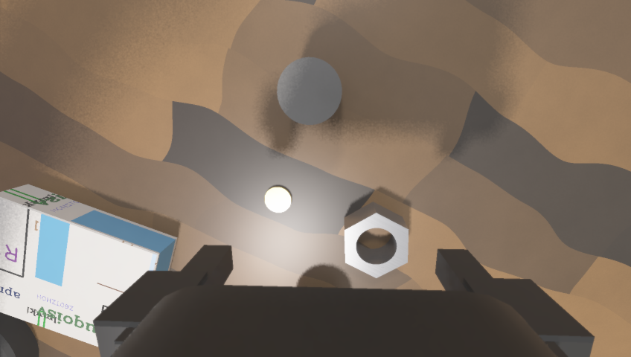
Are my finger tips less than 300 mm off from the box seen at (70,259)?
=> yes
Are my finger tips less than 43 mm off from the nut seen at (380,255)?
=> no
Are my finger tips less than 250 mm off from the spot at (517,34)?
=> yes
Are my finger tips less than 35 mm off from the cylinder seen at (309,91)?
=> no
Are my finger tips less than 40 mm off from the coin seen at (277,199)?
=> no
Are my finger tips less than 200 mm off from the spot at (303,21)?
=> yes
